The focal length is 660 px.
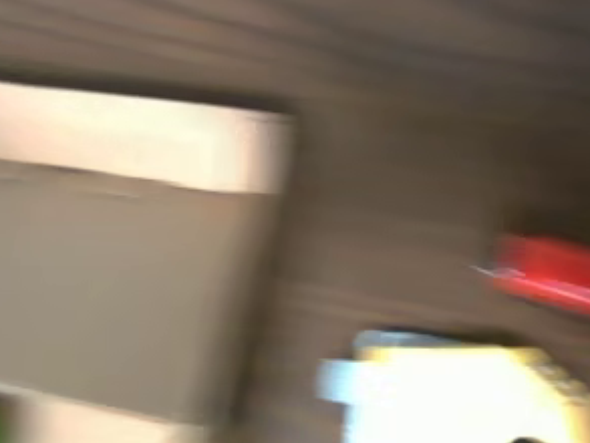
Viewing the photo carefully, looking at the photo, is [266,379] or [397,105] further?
[397,105]

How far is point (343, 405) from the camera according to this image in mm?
290

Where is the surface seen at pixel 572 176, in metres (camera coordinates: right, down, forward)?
(0.122, -0.020, 0.314)

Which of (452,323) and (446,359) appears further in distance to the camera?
(452,323)

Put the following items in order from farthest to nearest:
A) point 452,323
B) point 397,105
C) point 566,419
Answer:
point 397,105
point 452,323
point 566,419

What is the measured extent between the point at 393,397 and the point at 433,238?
7.6 cm

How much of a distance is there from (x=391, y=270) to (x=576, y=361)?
85 mm

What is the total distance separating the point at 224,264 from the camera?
10.18 inches

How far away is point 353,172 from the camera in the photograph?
1.034 ft

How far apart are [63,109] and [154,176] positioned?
0.168ft

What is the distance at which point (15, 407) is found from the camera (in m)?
0.290

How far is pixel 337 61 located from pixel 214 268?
13.1 cm

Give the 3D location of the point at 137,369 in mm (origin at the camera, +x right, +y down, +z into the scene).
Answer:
(-51, 48, 206)

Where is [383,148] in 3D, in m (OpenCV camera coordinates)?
(0.040, -0.034, 0.318)

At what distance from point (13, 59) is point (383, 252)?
21.5 centimetres

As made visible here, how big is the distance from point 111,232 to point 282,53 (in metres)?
0.128

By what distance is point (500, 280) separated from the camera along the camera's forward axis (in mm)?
303

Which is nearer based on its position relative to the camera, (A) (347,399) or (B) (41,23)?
(A) (347,399)

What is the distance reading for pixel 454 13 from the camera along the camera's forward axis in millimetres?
333

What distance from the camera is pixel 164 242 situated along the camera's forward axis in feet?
0.872

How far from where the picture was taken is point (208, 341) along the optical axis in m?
0.220

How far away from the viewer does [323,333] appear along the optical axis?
298 mm

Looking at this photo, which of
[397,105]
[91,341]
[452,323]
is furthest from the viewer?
[397,105]
